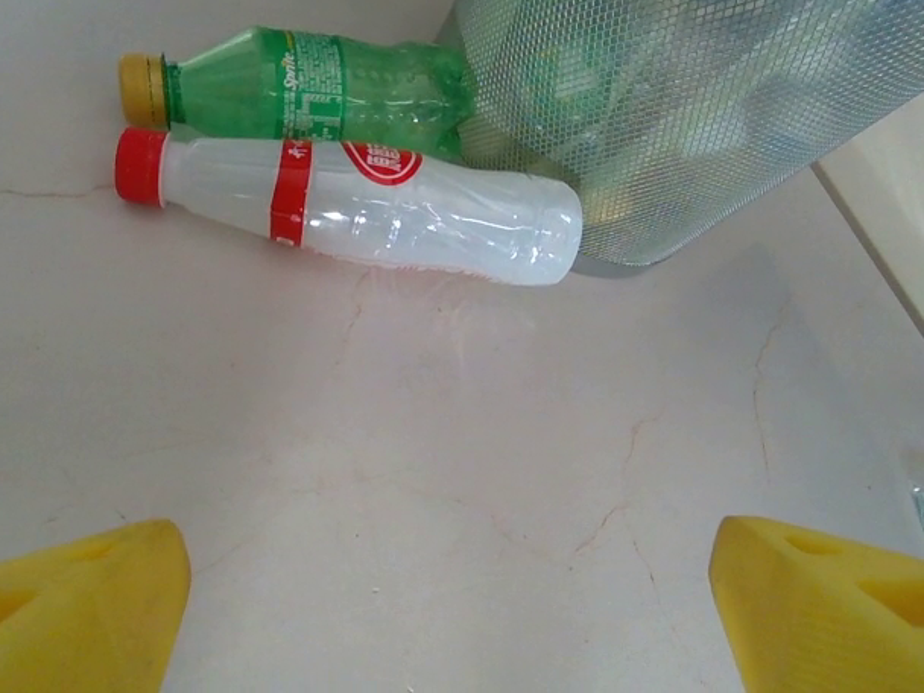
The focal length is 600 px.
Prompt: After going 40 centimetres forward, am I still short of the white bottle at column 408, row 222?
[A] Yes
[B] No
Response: B

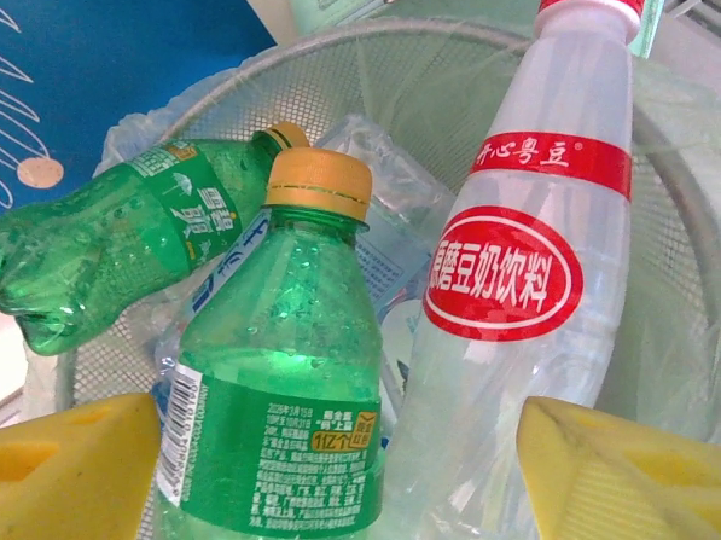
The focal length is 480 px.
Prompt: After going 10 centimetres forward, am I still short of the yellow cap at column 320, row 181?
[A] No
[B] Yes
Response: A

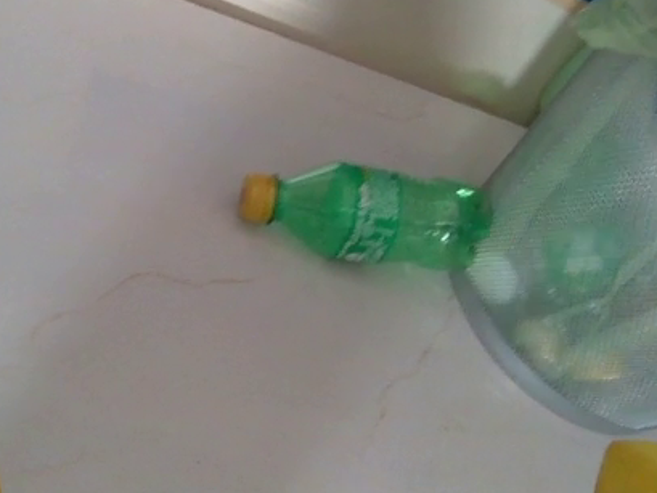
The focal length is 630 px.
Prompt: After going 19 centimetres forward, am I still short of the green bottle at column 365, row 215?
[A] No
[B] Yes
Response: B

